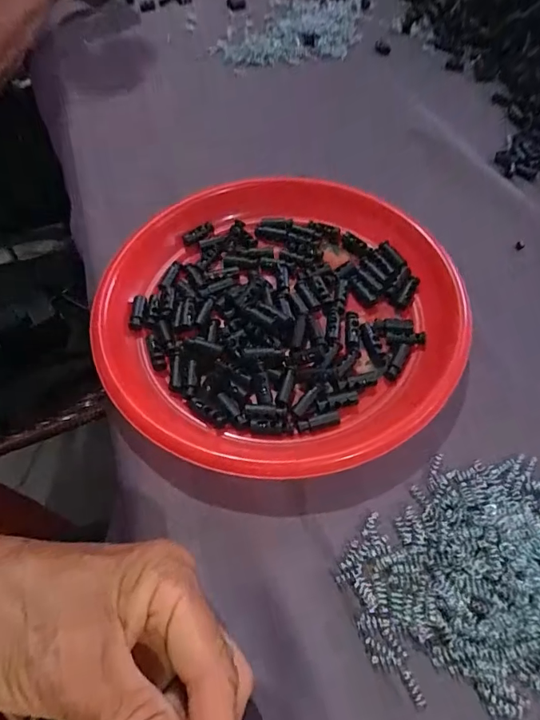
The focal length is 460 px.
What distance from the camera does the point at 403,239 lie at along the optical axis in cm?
32.3

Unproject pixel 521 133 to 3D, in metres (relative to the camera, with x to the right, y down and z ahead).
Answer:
(0.222, -0.200, 0.408)

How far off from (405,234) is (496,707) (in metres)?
0.269

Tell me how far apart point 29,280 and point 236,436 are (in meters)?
0.394

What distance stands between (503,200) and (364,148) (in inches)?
15.11

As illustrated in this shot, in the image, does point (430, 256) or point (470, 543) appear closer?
point (470, 543)

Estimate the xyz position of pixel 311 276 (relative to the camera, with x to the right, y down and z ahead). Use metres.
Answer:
(0.029, -0.058, 0.319)

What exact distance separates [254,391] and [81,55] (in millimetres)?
464

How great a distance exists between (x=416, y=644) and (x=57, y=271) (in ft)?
1.663

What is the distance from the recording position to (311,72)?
0.529 metres

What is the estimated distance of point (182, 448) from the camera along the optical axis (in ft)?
0.788

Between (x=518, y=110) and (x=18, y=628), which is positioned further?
(x=518, y=110)

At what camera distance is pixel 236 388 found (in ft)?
0.890

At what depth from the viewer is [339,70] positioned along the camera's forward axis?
21.26 inches

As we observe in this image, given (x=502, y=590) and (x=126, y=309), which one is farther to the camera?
(x=126, y=309)

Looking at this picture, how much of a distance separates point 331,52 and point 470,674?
0.568 metres

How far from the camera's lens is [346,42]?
1.678 feet

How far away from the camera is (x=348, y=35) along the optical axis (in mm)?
524

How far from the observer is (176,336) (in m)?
0.294

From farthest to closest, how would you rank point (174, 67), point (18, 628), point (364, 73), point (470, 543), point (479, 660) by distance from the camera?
point (364, 73) → point (174, 67) → point (470, 543) → point (479, 660) → point (18, 628)

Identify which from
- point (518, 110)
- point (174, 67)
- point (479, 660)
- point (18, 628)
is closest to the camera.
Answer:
point (18, 628)

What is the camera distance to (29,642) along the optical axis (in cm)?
13.9

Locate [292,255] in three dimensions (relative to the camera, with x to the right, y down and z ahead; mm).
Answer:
(16, -75, 329)
